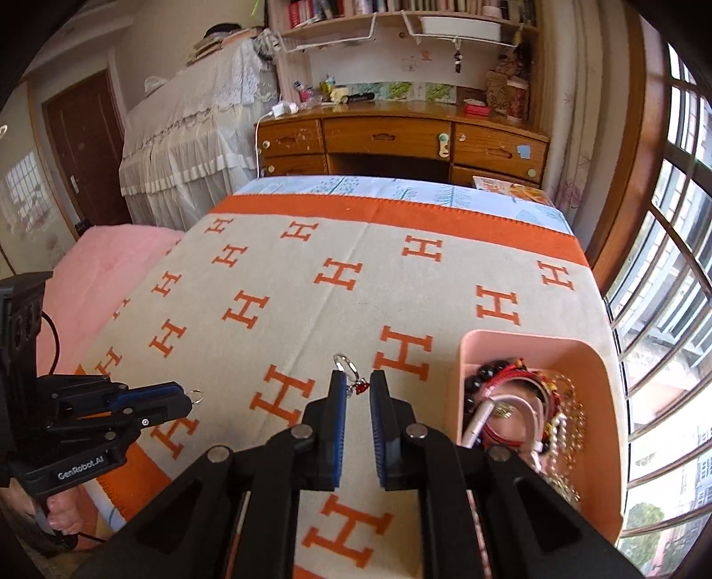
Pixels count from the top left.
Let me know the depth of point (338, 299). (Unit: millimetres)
275 millimetres
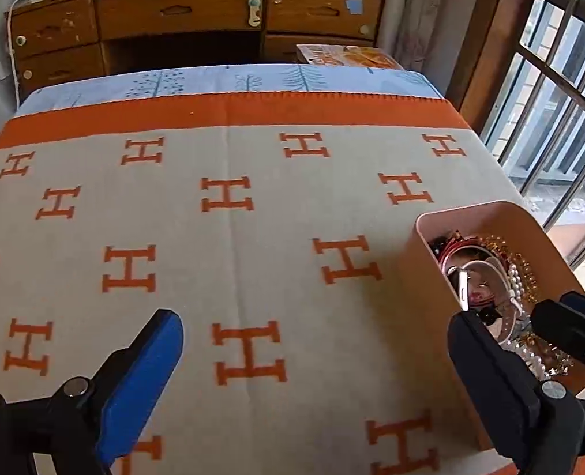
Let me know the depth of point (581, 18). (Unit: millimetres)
444 millimetres
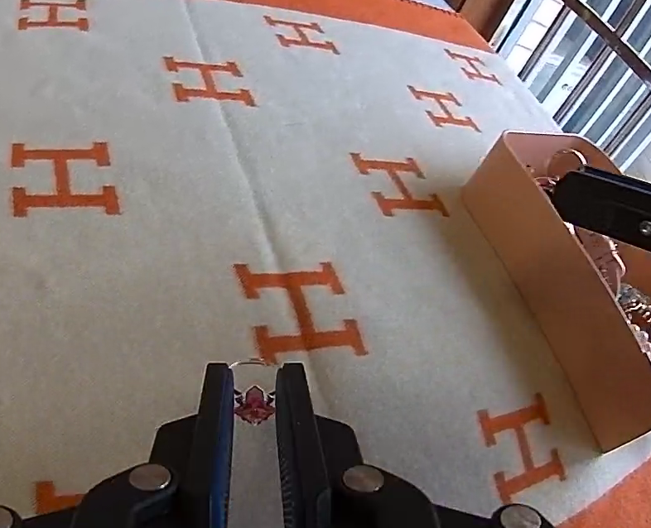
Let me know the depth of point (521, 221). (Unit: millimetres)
258 millimetres
